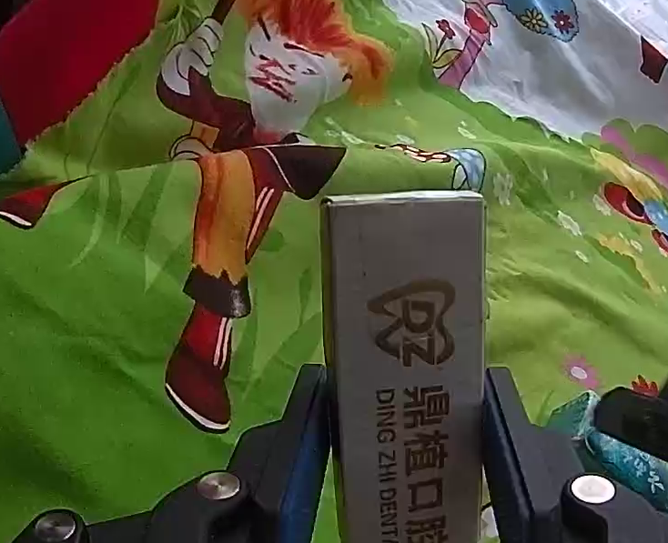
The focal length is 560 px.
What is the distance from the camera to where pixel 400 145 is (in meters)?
0.286

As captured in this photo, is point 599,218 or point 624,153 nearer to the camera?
point 599,218

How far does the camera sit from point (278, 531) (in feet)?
0.249

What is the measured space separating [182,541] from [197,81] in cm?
19.1

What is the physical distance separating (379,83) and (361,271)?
0.752 feet

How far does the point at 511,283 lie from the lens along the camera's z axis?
0.876ft

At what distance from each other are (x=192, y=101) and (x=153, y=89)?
0.76 inches

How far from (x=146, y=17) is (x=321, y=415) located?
14.5cm

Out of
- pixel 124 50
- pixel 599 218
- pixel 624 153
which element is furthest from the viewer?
pixel 624 153

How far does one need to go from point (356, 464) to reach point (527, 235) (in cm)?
22.7

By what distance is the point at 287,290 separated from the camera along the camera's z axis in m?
0.204

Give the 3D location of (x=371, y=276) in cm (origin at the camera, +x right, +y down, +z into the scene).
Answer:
(0.7, 0.1, 10.0)

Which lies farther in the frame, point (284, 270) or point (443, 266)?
point (284, 270)

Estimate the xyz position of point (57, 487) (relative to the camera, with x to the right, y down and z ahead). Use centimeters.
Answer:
(-6.4, 5.0, 11.2)

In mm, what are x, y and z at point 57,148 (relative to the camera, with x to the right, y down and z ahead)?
(-89, -37, 160)

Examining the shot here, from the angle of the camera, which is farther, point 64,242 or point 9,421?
point 64,242

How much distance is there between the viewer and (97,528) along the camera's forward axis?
78 millimetres

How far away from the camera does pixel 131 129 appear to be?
19.2 centimetres

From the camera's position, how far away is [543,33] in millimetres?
413

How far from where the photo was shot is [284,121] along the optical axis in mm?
245

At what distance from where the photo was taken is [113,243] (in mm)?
149

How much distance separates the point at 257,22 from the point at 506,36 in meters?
0.246

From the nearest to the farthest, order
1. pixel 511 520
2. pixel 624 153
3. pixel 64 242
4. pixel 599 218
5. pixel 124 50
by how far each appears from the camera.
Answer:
pixel 511 520 → pixel 64 242 → pixel 124 50 → pixel 599 218 → pixel 624 153
